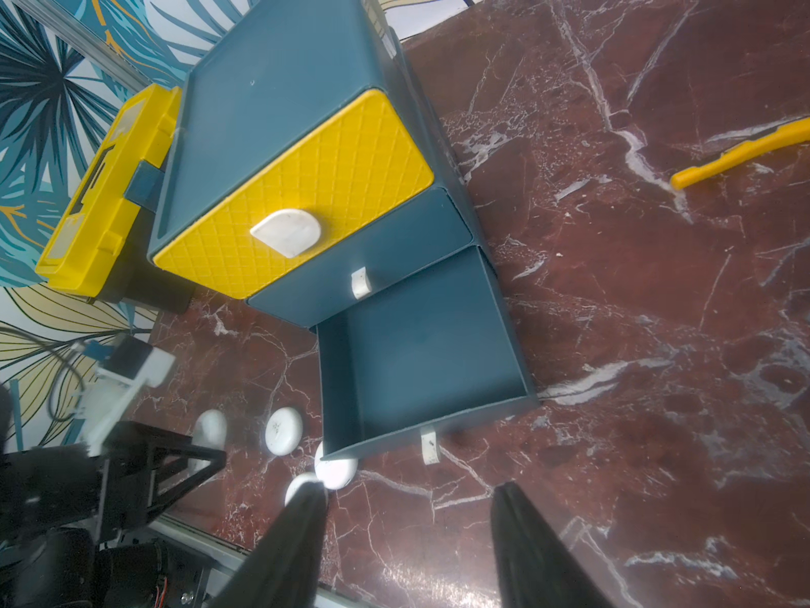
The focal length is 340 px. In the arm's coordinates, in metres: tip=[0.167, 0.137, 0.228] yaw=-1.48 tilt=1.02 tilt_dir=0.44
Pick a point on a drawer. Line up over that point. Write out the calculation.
Drawer: at (419, 233)
Spot straight below the gripper: (547, 493)
Offset right in the picture ≈ -0.042 m
Offset up in the picture ≈ 0.163 m
Picture right, in the arm's axes = (cos(yaw), sin(yaw)) = (cos(-1.48), sin(-1.48)) = (0.091, -0.996)
Picture up, in the arm's axes = (-sin(yaw), cos(yaw)) = (0.996, 0.091)
Move = offset right · picture right + offset up · picture up = -0.042 · (0.091, -0.996) + 0.163 · (0.996, 0.091) = (0.159, 0.057) m
New position = tip + move = (0.167, 0.137) + (0.159, 0.057) = (0.326, 0.194) m
Distance to move = √(0.159² + 0.057²) = 0.169 m
Lined up already (within 0.02 m)? 0.169 ≥ 0.02, so no
